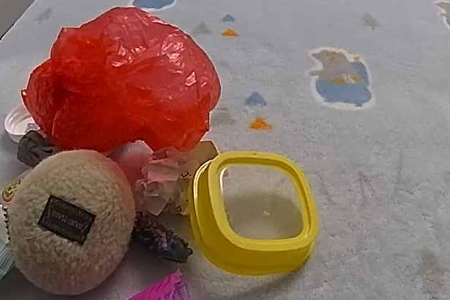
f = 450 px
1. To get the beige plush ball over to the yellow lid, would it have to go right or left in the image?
Right.
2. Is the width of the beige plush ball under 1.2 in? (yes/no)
No.
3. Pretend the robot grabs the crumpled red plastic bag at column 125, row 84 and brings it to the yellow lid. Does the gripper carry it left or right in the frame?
Right.
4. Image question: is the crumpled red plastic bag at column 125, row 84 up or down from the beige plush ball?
Up.
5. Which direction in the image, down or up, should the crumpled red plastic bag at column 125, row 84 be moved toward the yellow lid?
Down.
